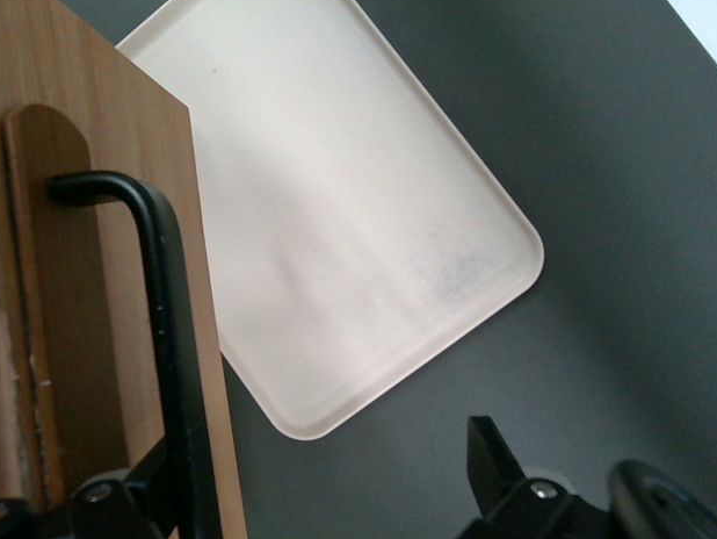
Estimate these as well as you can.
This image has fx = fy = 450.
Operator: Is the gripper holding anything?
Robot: No, the gripper doesn't appear to be holding anything.
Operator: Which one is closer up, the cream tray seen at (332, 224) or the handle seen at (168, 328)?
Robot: the handle
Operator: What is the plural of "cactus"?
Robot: Cacti or cactuses.
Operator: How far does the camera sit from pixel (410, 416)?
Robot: roughly 0.37 meters
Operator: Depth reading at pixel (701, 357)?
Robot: roughly 0.35 meters
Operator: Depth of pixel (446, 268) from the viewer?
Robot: roughly 0.37 meters
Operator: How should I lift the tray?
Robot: By its rim, keeping it level.
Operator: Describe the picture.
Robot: A pale, round-cornered tray lies on a dark grey surface, beside a wooden panel with a black handle, with black gripper parts at the bottom edge.
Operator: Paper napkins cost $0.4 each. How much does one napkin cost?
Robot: One paper napkin costs $0.4.
